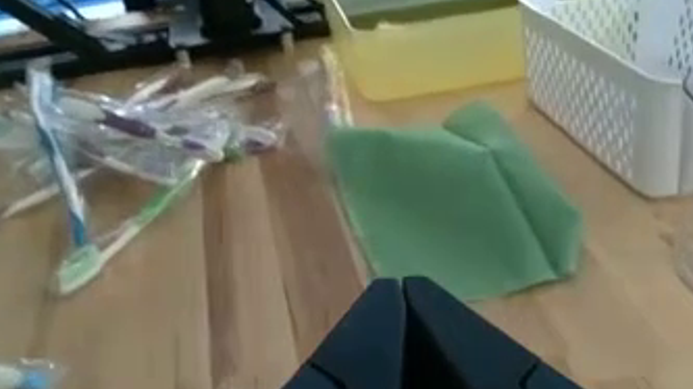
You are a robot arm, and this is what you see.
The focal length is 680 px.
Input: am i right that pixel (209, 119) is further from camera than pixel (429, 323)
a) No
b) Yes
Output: b
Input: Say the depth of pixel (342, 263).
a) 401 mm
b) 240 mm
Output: a
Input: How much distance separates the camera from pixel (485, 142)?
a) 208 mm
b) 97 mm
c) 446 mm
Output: c
